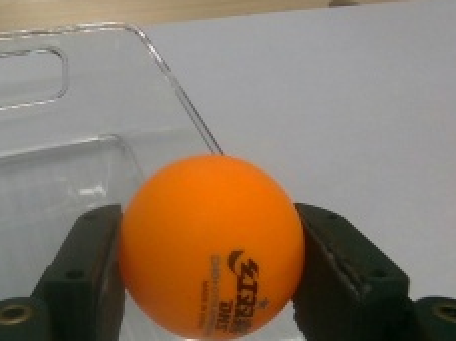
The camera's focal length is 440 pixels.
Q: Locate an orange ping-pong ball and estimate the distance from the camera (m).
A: <211, 245>, 0.070 m
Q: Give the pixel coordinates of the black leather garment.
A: not found
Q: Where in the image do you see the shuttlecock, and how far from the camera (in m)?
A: not in frame
